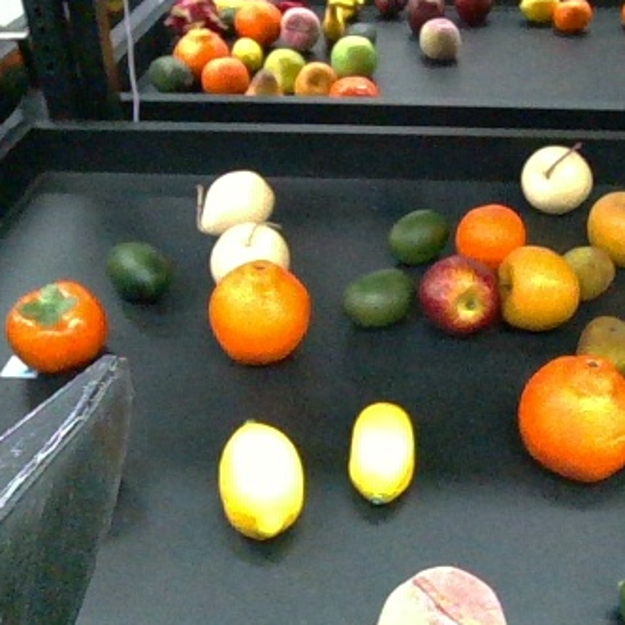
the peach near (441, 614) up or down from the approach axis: down
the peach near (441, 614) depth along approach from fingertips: 19.8 centimeters
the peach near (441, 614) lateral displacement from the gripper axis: 3.6 centimeters to the right
